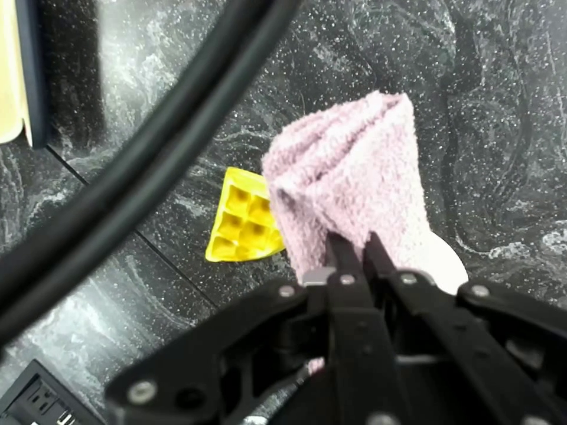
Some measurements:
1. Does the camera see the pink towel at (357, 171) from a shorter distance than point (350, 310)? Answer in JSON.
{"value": false}
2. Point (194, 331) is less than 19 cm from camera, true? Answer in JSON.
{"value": true}
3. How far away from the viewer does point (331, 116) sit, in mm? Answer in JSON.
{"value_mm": 175}
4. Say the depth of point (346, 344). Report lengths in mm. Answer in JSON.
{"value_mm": 92}
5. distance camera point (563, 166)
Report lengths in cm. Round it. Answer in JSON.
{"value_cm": 32}
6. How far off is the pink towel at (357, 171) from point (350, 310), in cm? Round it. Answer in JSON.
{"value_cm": 7}
